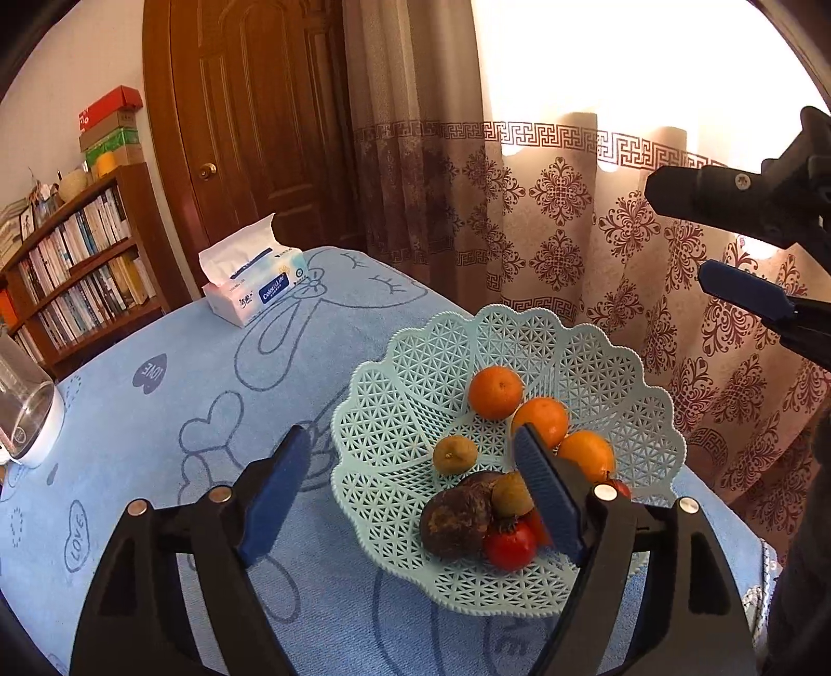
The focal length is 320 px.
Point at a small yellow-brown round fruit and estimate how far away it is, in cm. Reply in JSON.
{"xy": [455, 454], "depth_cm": 18.7}
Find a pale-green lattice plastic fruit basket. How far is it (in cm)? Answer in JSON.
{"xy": [416, 380], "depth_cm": 23.6}
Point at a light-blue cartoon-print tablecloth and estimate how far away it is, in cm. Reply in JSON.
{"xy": [172, 416], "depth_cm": 24.9}
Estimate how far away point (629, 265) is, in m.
0.445
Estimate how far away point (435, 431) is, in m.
0.227
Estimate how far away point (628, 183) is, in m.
0.341
